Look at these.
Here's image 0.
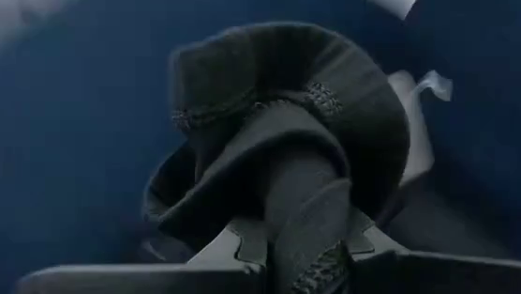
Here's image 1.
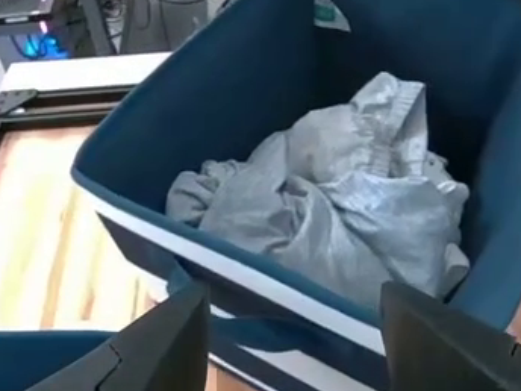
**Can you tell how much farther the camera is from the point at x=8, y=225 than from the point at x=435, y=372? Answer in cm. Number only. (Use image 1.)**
54.7

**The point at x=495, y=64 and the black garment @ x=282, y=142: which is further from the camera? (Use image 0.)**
point at x=495, y=64

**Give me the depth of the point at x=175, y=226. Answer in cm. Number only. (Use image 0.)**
10.6

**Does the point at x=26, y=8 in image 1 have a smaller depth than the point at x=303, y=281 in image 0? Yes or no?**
no

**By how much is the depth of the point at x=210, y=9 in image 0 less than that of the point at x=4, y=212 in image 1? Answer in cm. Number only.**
43.8

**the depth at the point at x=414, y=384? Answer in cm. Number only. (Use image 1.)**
8.6

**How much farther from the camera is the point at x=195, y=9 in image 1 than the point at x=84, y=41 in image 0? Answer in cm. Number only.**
225.7

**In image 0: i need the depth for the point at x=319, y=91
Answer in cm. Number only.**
9.6

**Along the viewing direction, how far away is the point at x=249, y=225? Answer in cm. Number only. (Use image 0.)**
7.6

